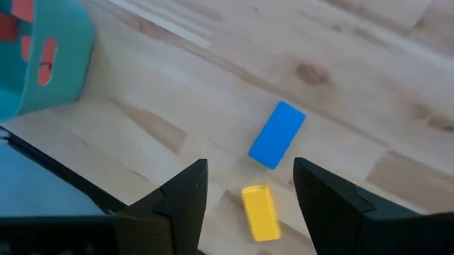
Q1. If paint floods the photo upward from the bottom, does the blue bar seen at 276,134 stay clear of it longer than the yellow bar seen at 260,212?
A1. yes

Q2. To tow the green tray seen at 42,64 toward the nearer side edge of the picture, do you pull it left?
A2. yes

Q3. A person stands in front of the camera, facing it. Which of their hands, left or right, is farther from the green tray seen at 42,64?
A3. left

